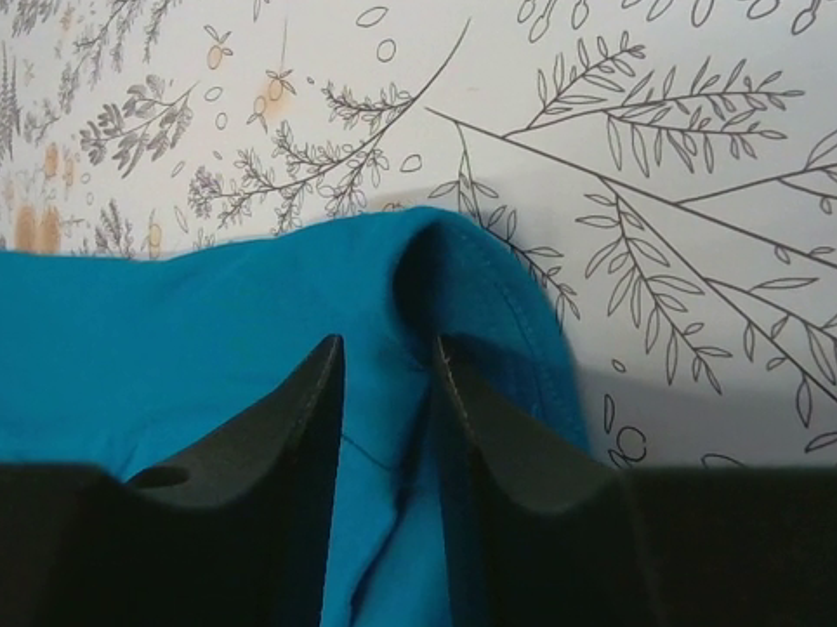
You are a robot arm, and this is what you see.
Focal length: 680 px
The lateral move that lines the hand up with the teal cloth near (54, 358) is 0.170 metres to the left.
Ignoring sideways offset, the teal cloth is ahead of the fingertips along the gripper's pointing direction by 0.101 metres.
